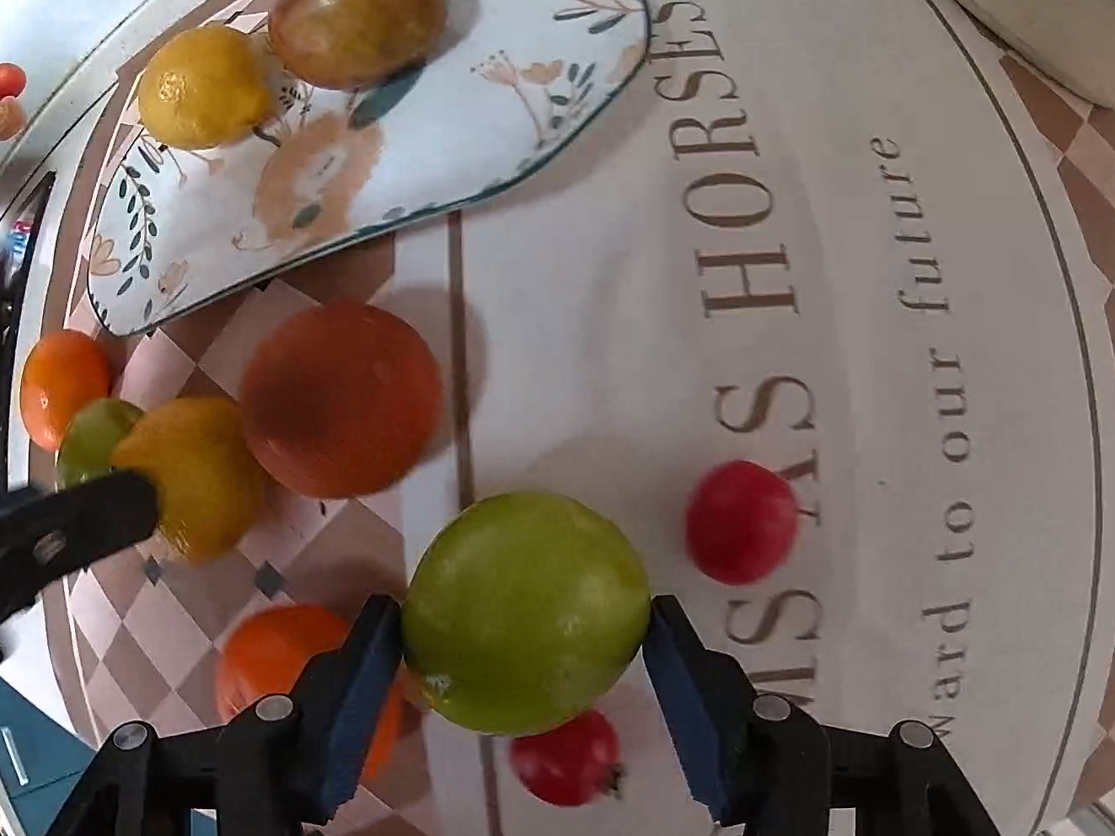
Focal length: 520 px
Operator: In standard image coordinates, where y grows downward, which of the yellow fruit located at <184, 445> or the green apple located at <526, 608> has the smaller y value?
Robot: the yellow fruit
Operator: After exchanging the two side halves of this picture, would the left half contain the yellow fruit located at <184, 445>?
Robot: no
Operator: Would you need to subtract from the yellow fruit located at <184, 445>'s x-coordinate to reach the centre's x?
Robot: no
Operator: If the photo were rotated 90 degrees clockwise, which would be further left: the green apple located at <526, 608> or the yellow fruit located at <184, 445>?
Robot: the green apple
